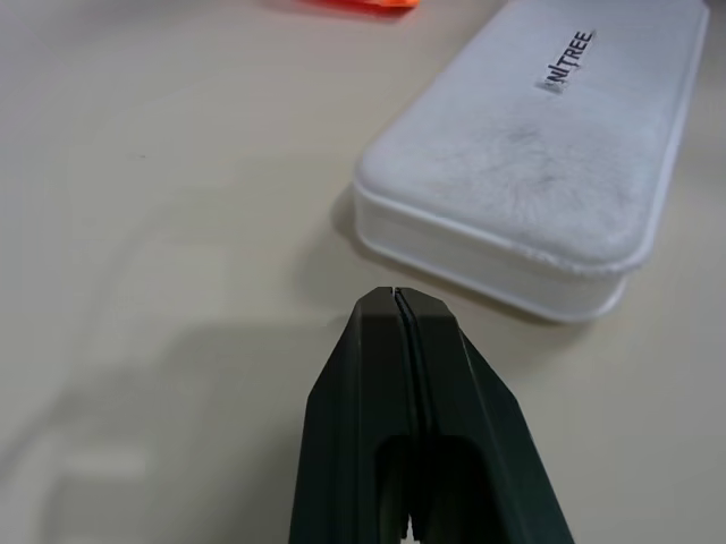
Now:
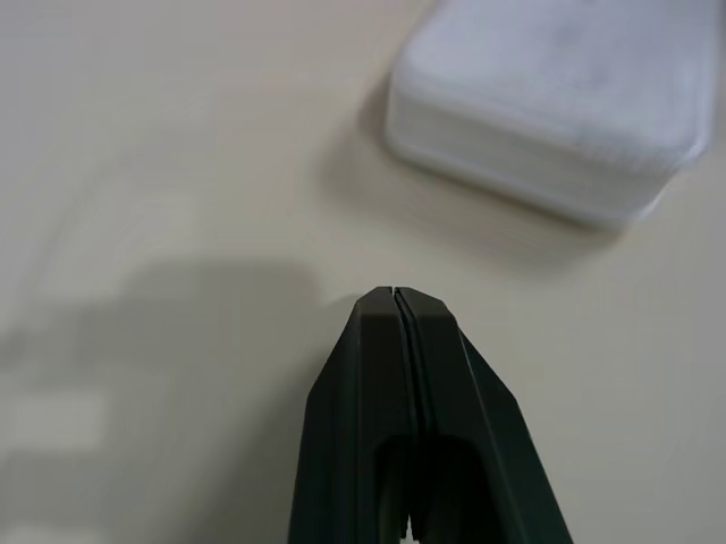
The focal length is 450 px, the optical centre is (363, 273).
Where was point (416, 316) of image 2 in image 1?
on the gripper
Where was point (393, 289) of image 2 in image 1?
on the gripper
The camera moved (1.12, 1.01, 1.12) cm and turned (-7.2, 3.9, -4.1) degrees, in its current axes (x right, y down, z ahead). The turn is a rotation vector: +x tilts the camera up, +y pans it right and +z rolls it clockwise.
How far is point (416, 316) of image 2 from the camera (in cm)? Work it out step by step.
In image 1: it moves with the camera, so can't triangulate
Depth by eye ~ 7.4 cm
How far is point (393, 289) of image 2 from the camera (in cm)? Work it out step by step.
In image 1: it moves with the camera, so can't triangulate
Depth by eye ~ 9.1 cm
